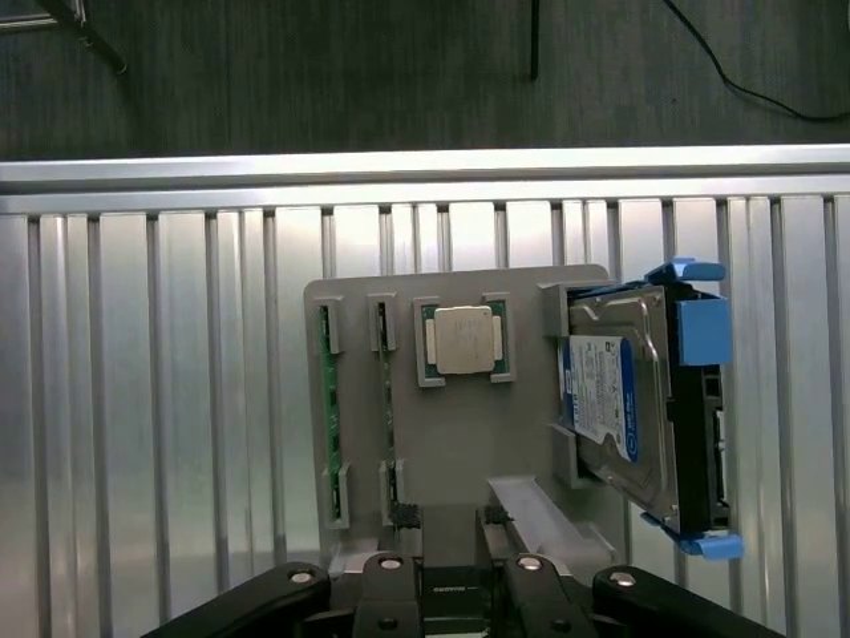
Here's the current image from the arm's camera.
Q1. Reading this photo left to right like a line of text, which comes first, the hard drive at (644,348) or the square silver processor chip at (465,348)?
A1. The square silver processor chip.

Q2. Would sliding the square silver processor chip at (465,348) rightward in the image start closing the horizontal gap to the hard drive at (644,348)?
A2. Yes.

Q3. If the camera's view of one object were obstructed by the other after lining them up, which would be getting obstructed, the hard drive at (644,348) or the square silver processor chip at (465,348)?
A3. The square silver processor chip.

